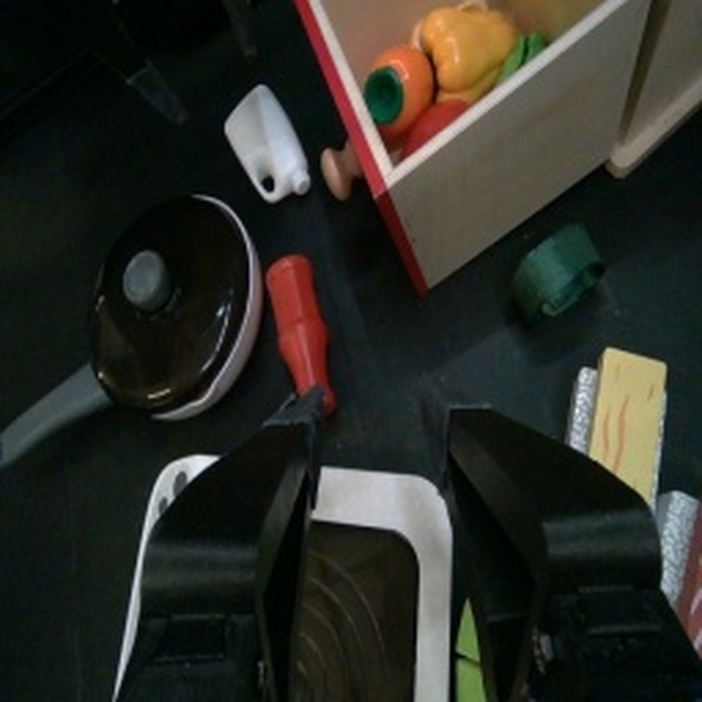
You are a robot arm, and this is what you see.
**Question:** Estimate how far from the lens the white scale @ (357, 590) is. Measure in cm.
**Answer:** 20.2 cm

**Question:** What depth would a depth sensor at the camera report for the red bottle @ (294, 327) in cm?
**Answer:** 24.5 cm

**Question:** Is the pea @ (560, 272) more remote from the camera than the lidded black pan @ (171, 305)?
**Answer:** no

